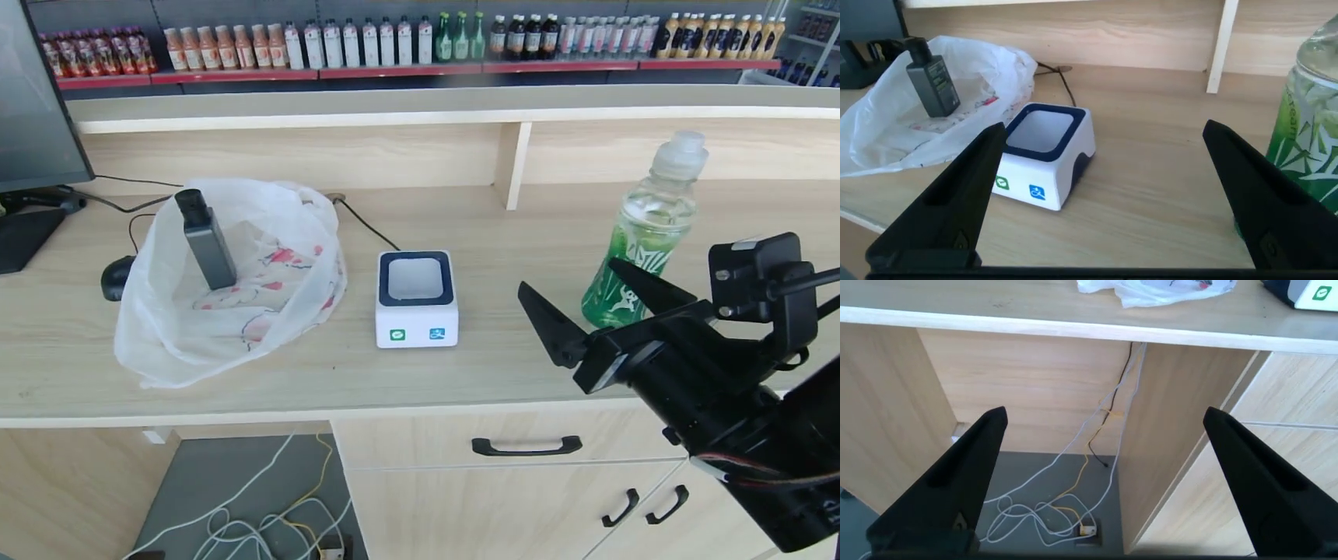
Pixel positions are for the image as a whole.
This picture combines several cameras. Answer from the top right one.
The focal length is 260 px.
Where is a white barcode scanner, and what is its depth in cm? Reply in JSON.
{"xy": [1044, 158], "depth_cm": 26.7}
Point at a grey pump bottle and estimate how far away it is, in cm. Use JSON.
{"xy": [932, 78], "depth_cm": 44.7}
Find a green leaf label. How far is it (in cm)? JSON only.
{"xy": [1307, 133], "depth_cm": 14.9}
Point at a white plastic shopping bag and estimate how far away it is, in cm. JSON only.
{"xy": [887, 124], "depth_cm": 42.8}
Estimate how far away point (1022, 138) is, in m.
0.298
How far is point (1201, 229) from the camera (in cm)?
25.1
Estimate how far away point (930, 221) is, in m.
0.070
